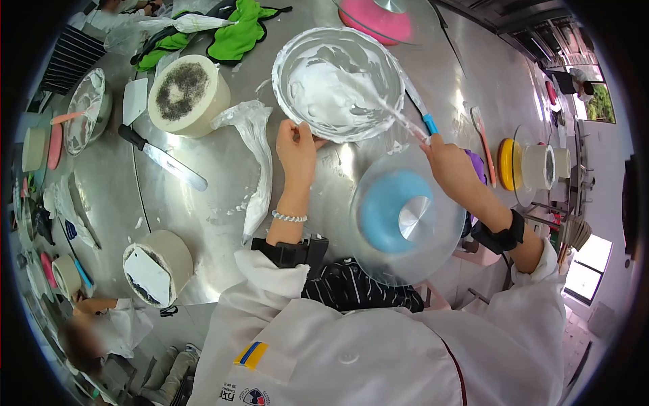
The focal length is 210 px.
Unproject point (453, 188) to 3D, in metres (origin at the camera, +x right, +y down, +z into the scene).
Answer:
(0.174, -0.026, 0.237)

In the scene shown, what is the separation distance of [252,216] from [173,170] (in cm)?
21.0

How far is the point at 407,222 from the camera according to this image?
38.3 cm

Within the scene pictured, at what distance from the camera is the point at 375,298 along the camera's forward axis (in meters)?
0.353

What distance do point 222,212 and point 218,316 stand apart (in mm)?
223

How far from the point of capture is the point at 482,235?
10.07 inches

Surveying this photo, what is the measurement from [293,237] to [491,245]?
0.317m

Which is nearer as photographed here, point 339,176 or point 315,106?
point 315,106

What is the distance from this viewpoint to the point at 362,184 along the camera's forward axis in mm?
422

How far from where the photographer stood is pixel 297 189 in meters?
0.281

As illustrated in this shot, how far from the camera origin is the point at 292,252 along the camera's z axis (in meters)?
0.289

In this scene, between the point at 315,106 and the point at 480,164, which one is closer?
the point at 315,106

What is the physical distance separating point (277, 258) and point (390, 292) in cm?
24.0

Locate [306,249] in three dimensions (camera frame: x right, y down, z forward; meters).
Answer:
(-0.026, 0.063, 0.309)

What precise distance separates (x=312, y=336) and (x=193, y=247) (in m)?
0.348

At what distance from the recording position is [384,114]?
35.7 centimetres

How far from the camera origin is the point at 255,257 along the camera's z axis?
10.54 inches

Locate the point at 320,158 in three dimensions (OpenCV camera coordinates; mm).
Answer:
(-6, -101, 416)

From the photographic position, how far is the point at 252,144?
0.351 m

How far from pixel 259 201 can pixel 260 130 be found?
13.2cm
